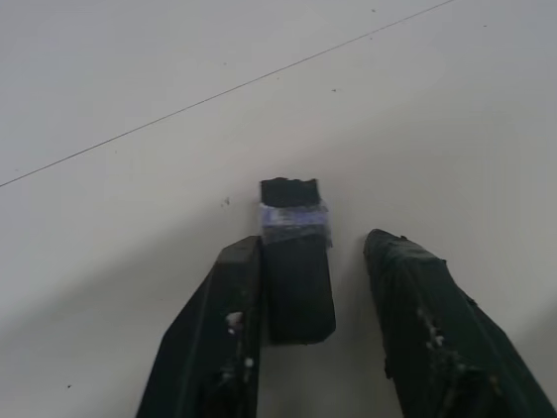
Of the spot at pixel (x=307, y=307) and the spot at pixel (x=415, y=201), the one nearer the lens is the spot at pixel (x=307, y=307).
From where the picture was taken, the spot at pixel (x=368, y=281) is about 4.1in away.
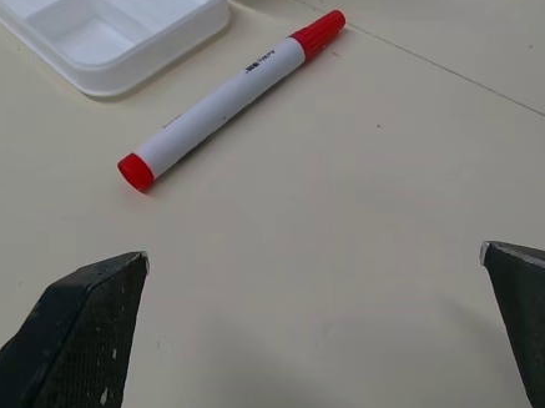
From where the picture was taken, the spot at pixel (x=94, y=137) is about 8.4in away.
